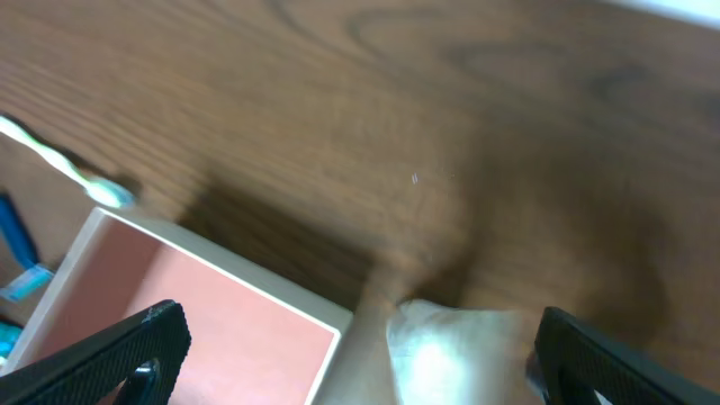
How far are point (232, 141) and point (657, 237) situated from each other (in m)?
0.389

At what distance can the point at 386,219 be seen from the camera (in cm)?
32.8

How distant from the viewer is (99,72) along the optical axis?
14.93 inches

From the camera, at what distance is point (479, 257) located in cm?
31.5

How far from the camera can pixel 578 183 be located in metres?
0.320

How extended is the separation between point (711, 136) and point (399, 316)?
0.314 m

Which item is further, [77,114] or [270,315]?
[77,114]

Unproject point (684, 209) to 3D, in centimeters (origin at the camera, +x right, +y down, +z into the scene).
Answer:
(28.0, 0.8, 30.8)

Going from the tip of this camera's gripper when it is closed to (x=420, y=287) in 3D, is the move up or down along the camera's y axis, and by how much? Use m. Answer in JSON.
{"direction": "down", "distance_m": 0.040}

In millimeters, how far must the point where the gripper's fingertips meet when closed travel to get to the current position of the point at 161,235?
211

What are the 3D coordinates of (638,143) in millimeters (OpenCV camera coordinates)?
(250, -51, 321)

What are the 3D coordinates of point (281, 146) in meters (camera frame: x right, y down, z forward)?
(-0.071, -0.052, 0.349)

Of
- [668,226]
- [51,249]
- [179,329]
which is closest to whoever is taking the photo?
[179,329]

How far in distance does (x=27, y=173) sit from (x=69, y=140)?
53 mm

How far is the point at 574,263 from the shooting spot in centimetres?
30.8

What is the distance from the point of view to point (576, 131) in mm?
327

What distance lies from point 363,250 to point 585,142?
221 millimetres

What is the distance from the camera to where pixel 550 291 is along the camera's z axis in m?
0.306

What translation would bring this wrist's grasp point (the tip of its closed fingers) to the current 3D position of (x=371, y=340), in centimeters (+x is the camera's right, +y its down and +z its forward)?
(1.3, 8.4, 21.6)

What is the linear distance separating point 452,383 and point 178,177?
0.310 metres

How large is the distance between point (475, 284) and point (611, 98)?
211 mm

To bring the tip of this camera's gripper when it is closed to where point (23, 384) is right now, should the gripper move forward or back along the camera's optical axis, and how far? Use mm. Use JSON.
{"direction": "back", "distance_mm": 40}

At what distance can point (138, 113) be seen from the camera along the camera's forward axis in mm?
367

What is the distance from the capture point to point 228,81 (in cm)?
36.5

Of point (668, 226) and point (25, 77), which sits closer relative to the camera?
point (668, 226)

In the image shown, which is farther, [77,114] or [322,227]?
[77,114]

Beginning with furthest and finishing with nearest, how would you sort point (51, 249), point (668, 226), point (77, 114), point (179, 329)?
point (77, 114), point (51, 249), point (668, 226), point (179, 329)
